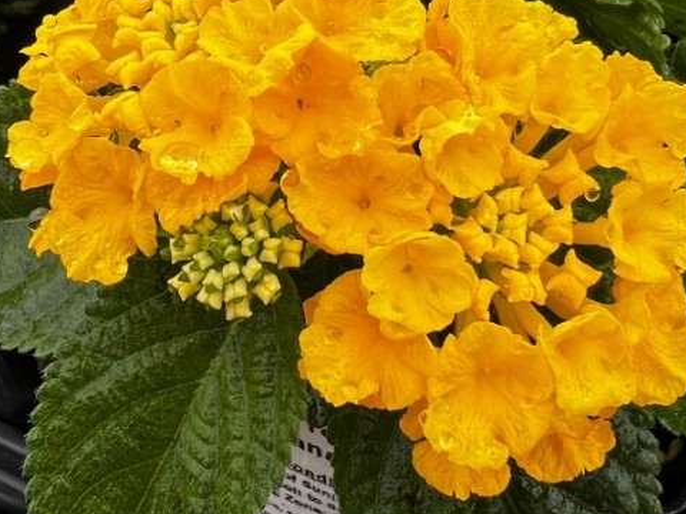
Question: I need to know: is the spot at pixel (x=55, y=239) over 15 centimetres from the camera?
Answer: yes

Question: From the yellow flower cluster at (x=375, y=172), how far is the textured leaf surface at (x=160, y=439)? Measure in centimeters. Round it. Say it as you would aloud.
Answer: six centimetres

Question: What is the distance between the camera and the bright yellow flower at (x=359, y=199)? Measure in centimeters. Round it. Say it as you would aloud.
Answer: twenty-two centimetres

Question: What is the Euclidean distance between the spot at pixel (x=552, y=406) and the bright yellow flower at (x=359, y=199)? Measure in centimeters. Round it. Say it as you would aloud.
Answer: three centimetres

